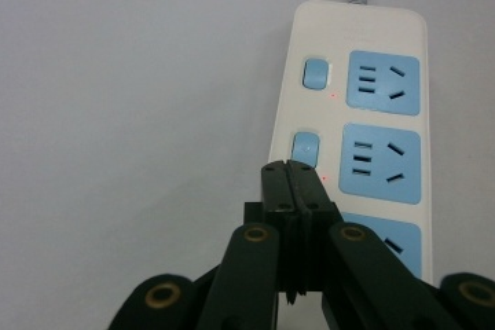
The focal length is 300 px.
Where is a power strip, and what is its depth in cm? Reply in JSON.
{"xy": [351, 129], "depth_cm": 13.7}
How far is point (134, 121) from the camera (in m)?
0.176
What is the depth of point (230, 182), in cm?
16.1
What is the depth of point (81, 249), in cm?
15.0
